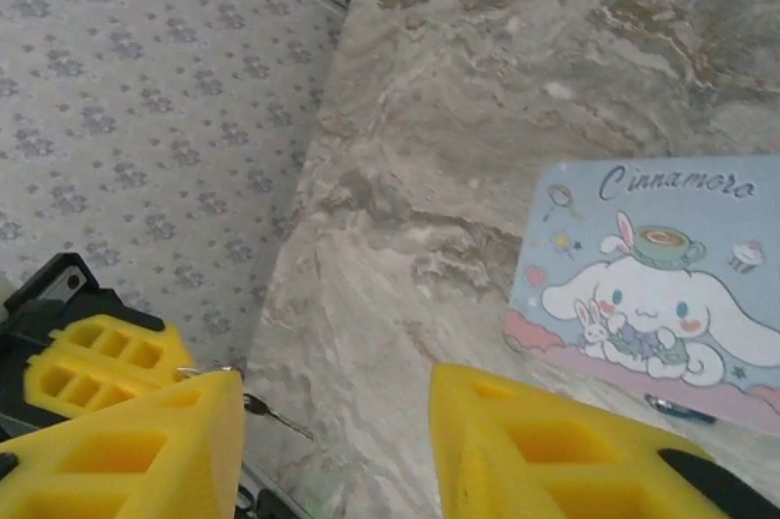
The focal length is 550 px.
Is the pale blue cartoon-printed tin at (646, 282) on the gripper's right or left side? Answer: right
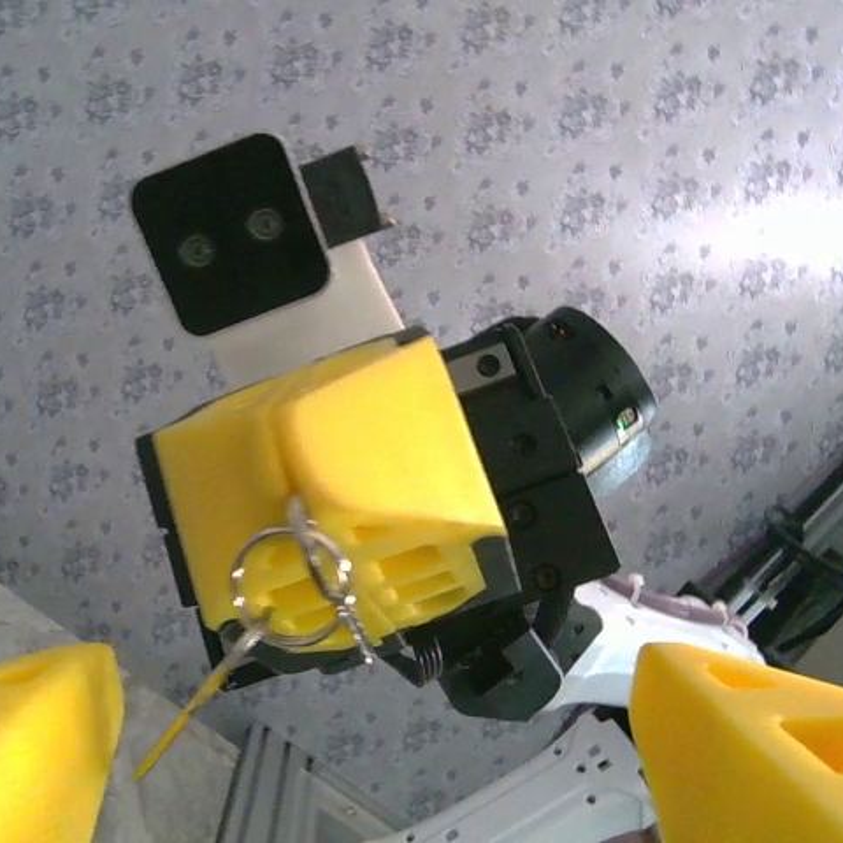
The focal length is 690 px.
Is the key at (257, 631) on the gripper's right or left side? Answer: left
